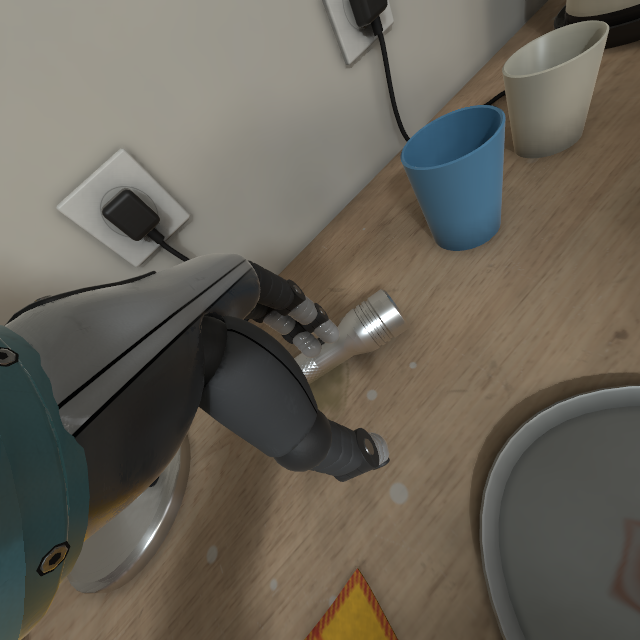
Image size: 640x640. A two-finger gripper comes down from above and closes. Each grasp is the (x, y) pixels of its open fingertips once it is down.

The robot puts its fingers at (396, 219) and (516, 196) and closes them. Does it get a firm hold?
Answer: No

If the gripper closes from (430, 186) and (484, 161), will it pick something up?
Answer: No

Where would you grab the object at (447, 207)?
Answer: [[403, 188], [513, 147]]

